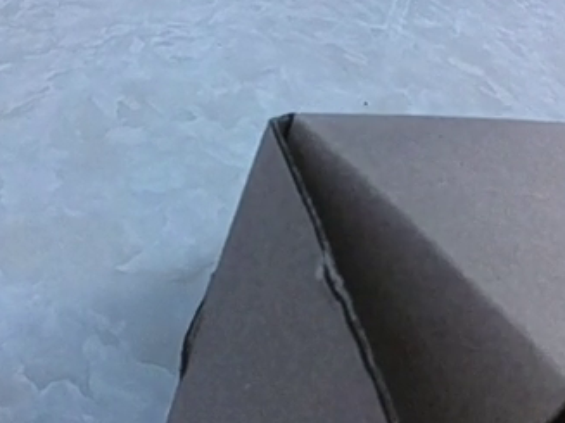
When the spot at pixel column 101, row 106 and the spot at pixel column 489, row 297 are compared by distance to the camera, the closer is the spot at pixel column 489, row 297.
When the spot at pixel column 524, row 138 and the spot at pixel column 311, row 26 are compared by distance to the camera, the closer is the spot at pixel column 524, row 138.
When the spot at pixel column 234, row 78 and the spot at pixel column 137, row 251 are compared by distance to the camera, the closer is the spot at pixel column 137, row 251.
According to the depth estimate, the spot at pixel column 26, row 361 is 185 millimeters from the camera.
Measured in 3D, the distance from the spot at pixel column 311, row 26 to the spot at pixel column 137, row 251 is 213 millimeters.
